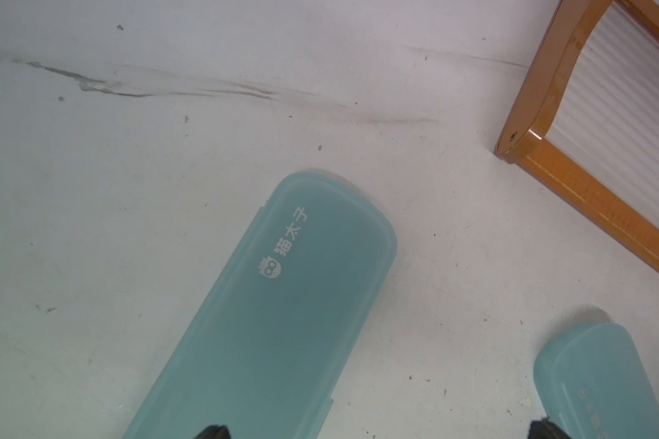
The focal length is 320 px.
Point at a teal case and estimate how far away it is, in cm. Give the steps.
Location: (253, 368)
Endpoints: (178, 344), (319, 430)
Size in the image = √((319 − 178)² + (430 − 344)²) = 165 px
True size ≈ 7.6 cm
Distance = focal length × true size / size in the image = 320 × 7.6 / 165 = 14.7 cm
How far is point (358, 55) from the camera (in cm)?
20.1
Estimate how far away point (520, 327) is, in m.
0.208
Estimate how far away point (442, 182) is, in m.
0.205
